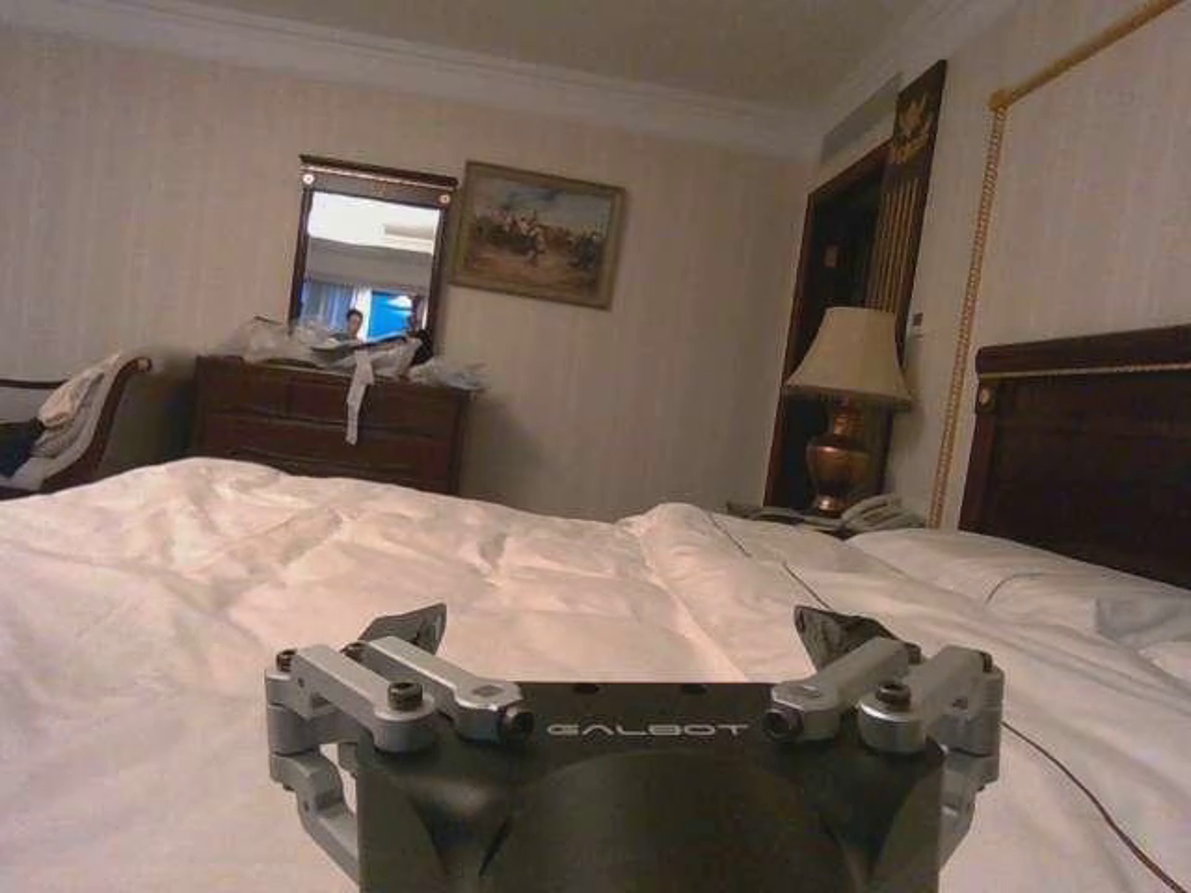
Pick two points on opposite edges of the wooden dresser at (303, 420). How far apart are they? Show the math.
True size ≈ 115.1 cm
Endpoints: (196, 406), (461, 442)
Size in pixels = √((461 - 196)² + (442 - 406)²) = 267 px
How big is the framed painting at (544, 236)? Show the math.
True size ≈ 81.1 cm
Endpoints: (458, 222), (616, 248)
Size in pixels = √((616 - 458)² + (248 - 222)²) = 160 px
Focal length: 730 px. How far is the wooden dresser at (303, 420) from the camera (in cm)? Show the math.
Distance = focal length × true size / size in pixels = 730 × 115.1 / 267 = 314.7 cm
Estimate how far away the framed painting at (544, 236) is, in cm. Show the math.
Distance = focal length × true size / size in pixels = 730 × 81.1 / 160 = 370.0 cm
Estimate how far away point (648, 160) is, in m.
3.75
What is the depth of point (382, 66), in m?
3.60
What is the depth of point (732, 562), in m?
1.11
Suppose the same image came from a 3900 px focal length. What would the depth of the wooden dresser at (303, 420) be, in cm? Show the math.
Distance = focal length × true size / size in pixels = 3900 × 115.1 / 267 = 1681.2 cm
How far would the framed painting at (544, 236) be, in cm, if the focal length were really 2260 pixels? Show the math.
Distance = focal length × true size / size in pixels = 2260 × 81.1 / 160 = 1145.5 cm
